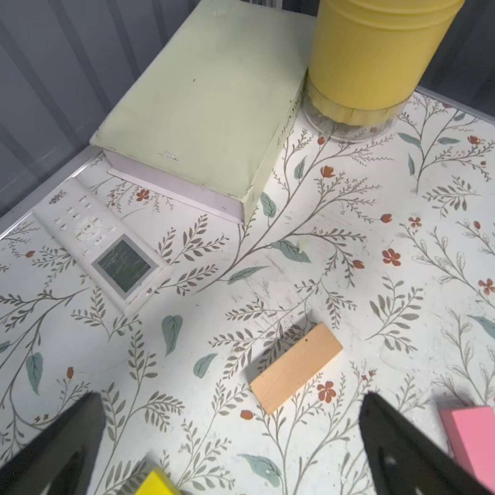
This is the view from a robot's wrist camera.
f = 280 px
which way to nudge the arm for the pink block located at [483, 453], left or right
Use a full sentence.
To bring the tool in line with the pink block located at [483, 453], nudge it right.
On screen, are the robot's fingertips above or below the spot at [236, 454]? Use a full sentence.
The robot's fingertips appear above the spot at [236, 454] in the shot.
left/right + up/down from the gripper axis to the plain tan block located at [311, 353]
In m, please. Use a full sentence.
To line the gripper up with the plain tan block located at [311, 353] in its own frame, it should move 0.06 metres to the right and 0.08 metres down.
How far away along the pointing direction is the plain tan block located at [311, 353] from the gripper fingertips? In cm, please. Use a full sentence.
Ignoring sideways offset, the plain tan block located at [311, 353] is ahead of the fingertips along the tool axis by 10 centimetres.
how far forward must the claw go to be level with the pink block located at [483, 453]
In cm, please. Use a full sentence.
The axial distance from the jaws to the pink block located at [483, 453] is 5 centimetres.
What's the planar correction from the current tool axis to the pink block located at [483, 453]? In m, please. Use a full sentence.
The sideways and vertical offset from the gripper's axis to the pink block located at [483, 453] is 0.17 metres to the right and 0.11 metres down.
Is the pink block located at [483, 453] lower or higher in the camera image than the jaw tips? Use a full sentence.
The pink block located at [483, 453] is lower in the camera image.
